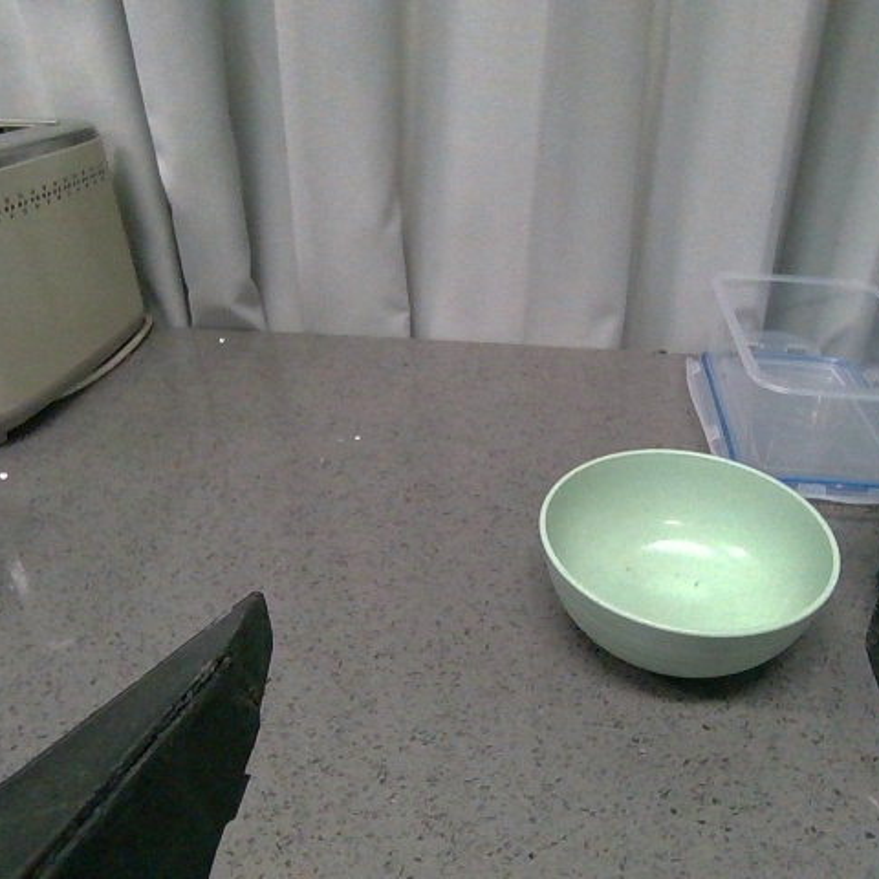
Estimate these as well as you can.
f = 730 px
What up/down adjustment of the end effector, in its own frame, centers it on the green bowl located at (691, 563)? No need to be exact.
18 cm down
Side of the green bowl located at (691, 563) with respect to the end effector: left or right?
right
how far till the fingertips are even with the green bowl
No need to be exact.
23 cm
